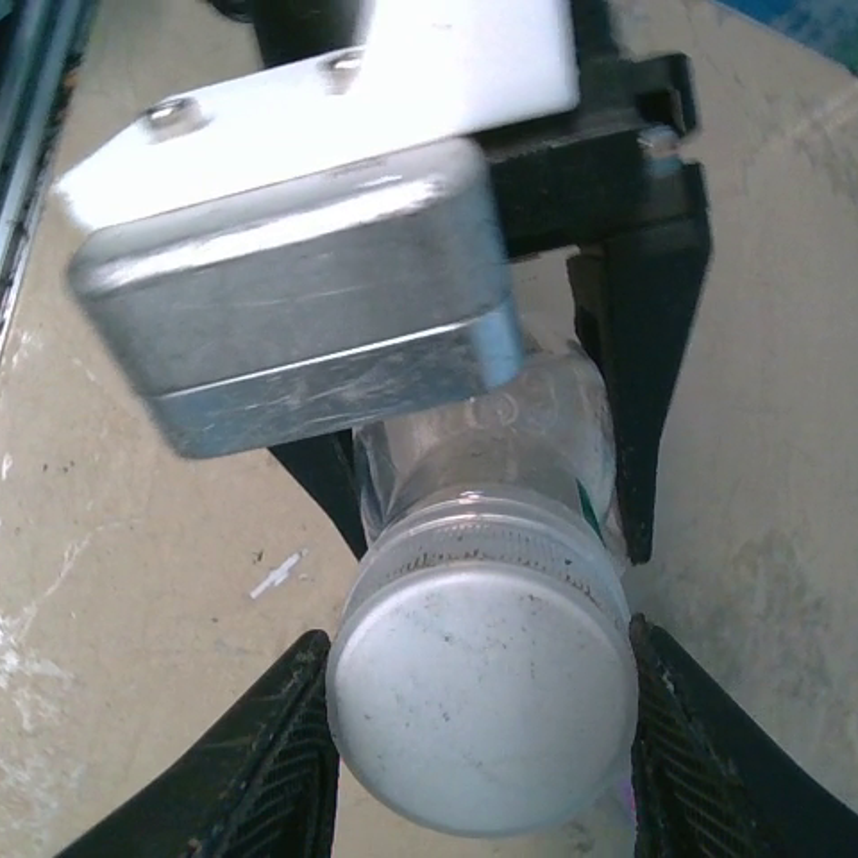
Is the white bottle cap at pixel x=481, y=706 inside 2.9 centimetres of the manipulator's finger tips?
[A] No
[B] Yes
B

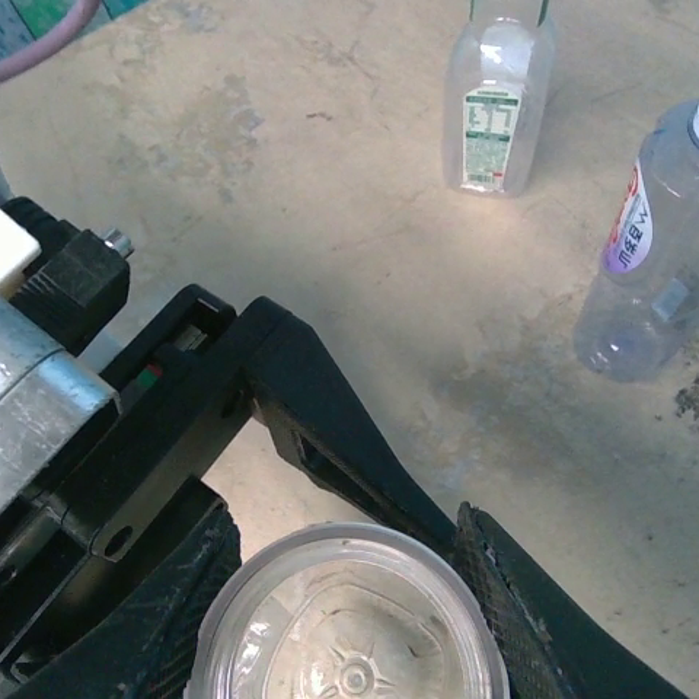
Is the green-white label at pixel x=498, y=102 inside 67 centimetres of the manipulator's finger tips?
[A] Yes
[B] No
A

